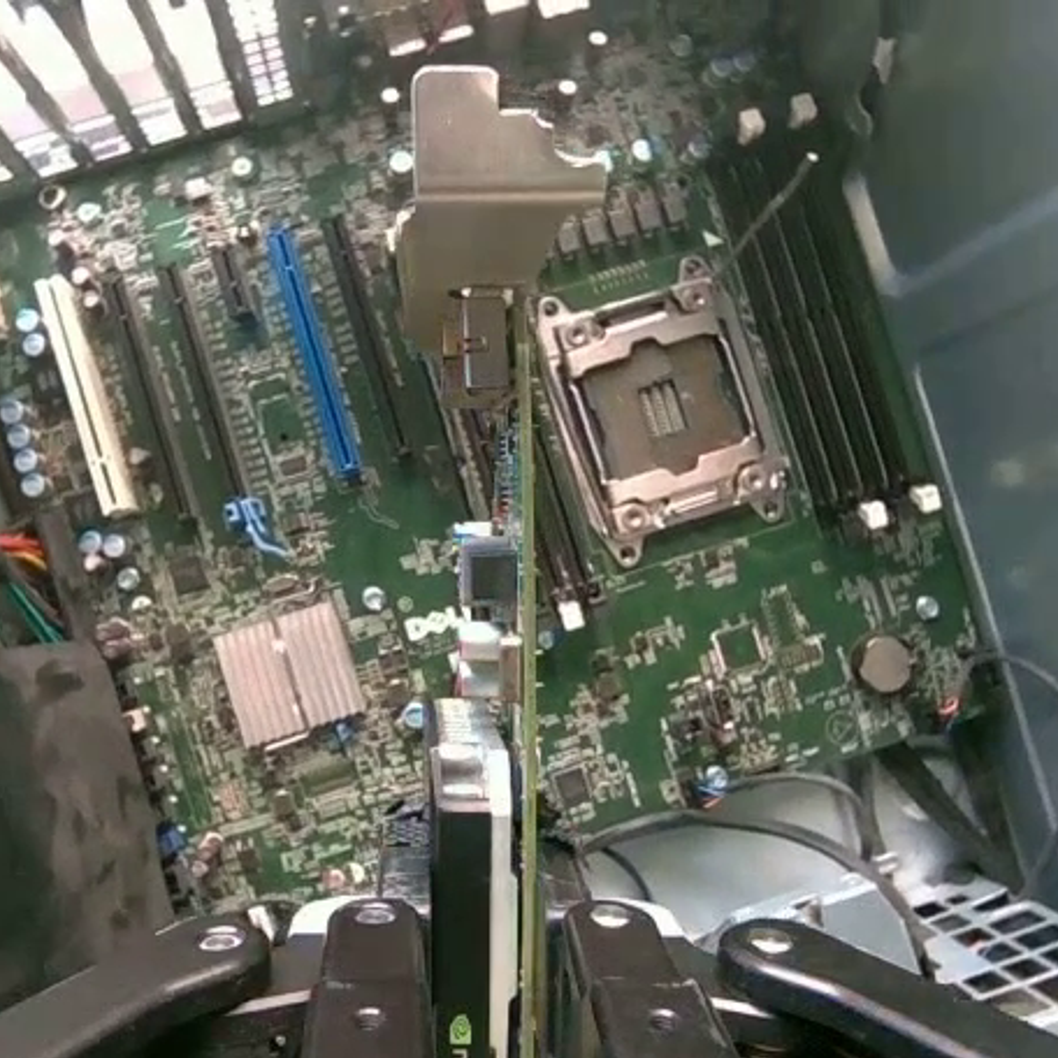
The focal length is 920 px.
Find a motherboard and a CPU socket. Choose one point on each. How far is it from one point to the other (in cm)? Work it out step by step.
Motherboard: pixel (235, 428), depth ≈ 33.2 cm
CPU socket: pixel (662, 418), depth ≈ 33.4 cm
Difference across the image ≈ 15.6 cm
Depth difference = 33.4 − 33.2 = 0.2 cm
Total distance = √(difference across the image² + depth difference²) = √(15.6² + 0.2²) = 15.6 cm
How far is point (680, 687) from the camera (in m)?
0.335
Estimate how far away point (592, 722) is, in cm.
33.3
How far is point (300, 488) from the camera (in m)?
0.332
